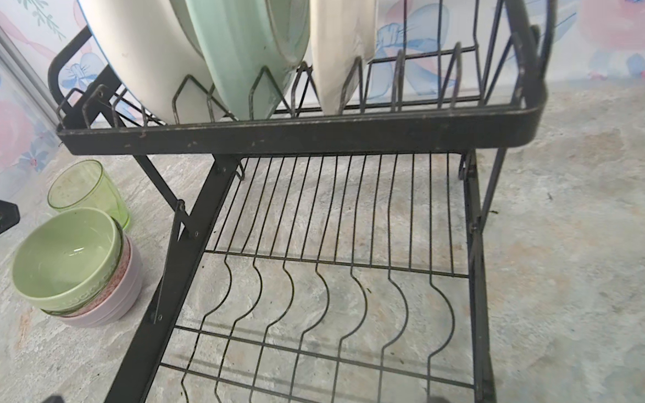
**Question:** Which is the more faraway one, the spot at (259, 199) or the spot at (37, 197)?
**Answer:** The spot at (37, 197)

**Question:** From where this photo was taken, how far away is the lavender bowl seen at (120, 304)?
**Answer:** 14.3 inches

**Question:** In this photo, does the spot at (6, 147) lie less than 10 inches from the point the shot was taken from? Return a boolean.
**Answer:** False

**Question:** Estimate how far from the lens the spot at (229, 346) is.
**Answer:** 13.7 inches

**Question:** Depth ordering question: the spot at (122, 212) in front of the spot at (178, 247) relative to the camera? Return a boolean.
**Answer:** False

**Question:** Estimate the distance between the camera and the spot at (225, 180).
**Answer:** 18.4 inches

